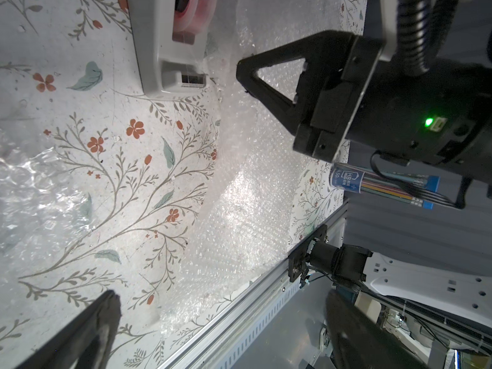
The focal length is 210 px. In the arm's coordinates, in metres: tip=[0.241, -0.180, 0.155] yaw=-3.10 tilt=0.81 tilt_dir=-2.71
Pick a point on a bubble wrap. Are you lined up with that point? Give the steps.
Bubble wrap: at (239, 233)
Where the gripper would land, going straight down: (113, 217)
Gap right in the picture ≈ 0.181 m
Gap up in the picture ≈ -0.073 m
Picture right, in the arm's axes = (cos(yaw), sin(yaw)) = (cos(-3.10), sin(-3.10)) = (-0.999, -0.042)
Picture up, in the arm's axes = (-sin(yaw), cos(yaw)) = (0.042, -0.999)
Move = gap right × picture right + gap up × picture up = 0.181 × (-0.999, -0.042) + (-0.073) × (0.042, -0.999) = (-0.184, 0.065) m
Target = tip + move = (0.241, -0.180) + (-0.184, 0.065) = (0.057, -0.115) m
Distance to move = √((-0.184)² + 0.065²) = 0.195 m
Lined up (within 0.02 m)? 0.195 ≥ 0.02, so no
